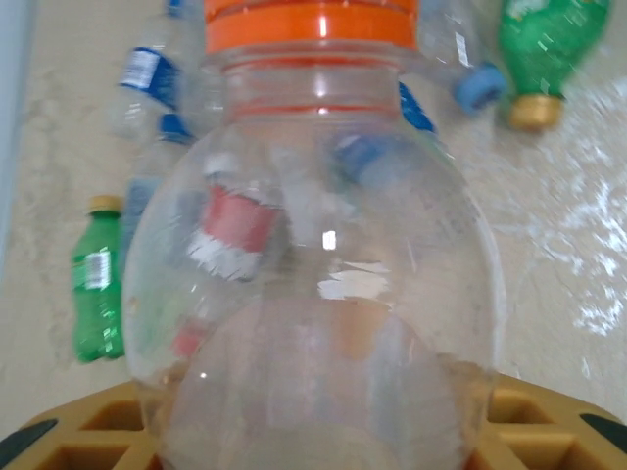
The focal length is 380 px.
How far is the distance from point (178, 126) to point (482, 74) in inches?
10.04

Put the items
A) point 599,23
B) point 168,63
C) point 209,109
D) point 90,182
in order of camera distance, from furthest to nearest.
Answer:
1. point 90,182
2. point 168,63
3. point 209,109
4. point 599,23

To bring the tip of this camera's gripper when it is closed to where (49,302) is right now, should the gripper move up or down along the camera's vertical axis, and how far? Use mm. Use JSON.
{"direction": "down", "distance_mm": 50}

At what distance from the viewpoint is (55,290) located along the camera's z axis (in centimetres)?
45.6

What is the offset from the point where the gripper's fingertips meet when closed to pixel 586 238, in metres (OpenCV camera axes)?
(0.179, -0.030, 0.151)

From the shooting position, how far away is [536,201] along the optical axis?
25.9 cm

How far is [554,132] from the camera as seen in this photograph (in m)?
0.259

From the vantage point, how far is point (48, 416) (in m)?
0.066

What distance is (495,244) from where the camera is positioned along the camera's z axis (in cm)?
26.6

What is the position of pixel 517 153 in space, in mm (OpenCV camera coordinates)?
(147, -56, 267)

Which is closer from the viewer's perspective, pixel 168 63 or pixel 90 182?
pixel 168 63

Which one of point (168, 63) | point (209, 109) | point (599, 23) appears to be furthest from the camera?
point (168, 63)

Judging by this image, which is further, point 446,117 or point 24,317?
point 24,317

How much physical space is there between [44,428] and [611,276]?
292 mm

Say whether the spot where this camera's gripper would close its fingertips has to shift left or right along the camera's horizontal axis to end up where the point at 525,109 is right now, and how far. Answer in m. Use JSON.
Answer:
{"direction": "right", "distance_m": 0.138}

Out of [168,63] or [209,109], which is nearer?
[209,109]

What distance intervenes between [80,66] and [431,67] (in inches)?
17.61

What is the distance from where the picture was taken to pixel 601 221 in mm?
243

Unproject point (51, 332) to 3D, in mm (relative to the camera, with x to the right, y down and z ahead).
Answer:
(-307, 119, 449)

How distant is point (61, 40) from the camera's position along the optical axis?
514 millimetres

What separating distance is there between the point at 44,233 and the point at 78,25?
27.8cm

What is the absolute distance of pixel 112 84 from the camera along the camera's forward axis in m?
0.458

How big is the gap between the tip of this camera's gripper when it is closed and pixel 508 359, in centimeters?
21.5

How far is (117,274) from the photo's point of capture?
13.80 inches

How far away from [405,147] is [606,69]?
250 millimetres

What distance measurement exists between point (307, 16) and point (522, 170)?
24.5 centimetres

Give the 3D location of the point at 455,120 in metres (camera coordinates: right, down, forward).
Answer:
(0.110, -0.084, 0.287)
